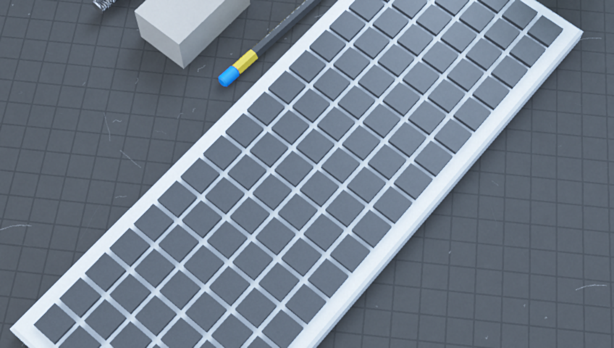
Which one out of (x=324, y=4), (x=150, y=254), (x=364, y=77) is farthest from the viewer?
(x=324, y=4)

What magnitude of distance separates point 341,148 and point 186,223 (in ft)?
0.328

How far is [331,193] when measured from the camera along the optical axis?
55.9 centimetres

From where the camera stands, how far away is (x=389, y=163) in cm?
56.7

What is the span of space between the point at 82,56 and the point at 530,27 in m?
0.277

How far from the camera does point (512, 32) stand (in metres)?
0.605

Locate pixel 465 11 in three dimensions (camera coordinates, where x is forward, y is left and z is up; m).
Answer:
(0.611, -0.098, 0.101)

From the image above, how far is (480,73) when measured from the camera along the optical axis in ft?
1.944

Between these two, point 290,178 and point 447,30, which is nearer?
point 290,178

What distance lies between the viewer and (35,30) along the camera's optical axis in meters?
0.623

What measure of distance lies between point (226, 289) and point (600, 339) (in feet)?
0.678

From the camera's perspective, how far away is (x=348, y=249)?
54.5cm

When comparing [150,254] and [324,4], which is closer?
[150,254]

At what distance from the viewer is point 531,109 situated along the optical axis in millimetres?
602

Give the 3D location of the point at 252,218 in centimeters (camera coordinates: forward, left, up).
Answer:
(55.2, 3.1, -2.5)

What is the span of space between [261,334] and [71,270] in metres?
0.111

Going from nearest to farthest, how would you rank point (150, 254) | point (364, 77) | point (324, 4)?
point (150, 254), point (364, 77), point (324, 4)

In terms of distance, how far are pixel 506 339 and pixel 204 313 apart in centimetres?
16.5

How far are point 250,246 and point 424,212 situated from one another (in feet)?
0.328

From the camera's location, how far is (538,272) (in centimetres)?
55.8

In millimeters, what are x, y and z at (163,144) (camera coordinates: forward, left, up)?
(590, 85, 18)

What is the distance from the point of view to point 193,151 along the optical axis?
0.573 meters

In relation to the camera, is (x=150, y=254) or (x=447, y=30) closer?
(x=150, y=254)
